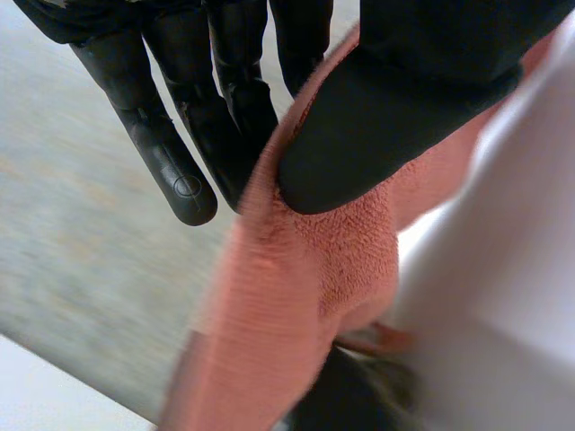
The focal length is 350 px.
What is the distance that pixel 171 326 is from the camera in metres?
0.61

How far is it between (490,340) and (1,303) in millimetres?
707

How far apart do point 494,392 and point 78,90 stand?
0.68 meters

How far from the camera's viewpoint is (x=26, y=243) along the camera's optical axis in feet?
1.90

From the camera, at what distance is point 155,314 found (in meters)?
0.61

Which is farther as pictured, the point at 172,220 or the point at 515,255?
the point at 172,220

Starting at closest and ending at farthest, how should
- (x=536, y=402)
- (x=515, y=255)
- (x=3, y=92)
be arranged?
(x=536, y=402)
(x=515, y=255)
(x=3, y=92)

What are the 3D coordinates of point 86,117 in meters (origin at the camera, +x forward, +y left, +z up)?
(0.578, 0.333, 0.168)

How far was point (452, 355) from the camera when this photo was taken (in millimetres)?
314

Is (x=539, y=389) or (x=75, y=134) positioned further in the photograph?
(x=75, y=134)

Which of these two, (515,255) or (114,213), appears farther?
(114,213)

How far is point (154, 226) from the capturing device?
59.7 cm

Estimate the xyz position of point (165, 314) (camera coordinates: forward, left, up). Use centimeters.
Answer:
(60.8, 21.2, -16.7)

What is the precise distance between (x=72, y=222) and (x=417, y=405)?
1.873 ft

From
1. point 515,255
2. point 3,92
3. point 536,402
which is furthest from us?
point 3,92

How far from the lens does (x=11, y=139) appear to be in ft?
1.87

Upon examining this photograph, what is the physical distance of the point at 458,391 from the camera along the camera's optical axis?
0.941 feet

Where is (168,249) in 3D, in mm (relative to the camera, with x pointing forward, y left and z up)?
(602, 205, -53)

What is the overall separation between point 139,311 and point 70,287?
0.395 ft

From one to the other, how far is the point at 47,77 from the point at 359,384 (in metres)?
0.65

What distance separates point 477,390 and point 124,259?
0.54 metres

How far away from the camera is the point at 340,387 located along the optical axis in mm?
262

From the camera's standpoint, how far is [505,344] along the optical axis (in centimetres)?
28.0
